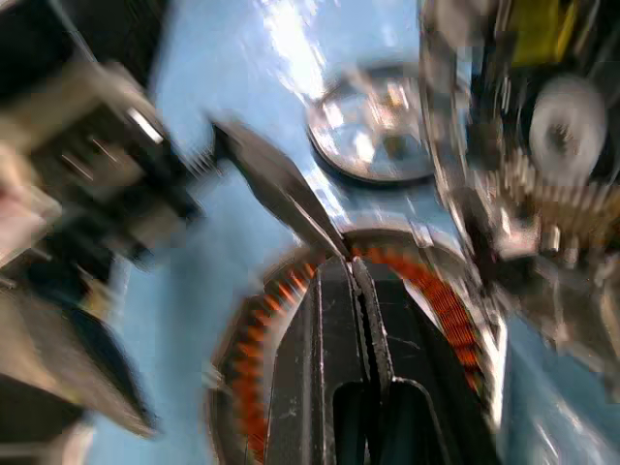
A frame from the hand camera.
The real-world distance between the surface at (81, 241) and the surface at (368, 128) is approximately 0.157m.
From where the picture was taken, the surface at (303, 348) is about 0.065m away.
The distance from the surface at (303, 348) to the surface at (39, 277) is 0.092m.
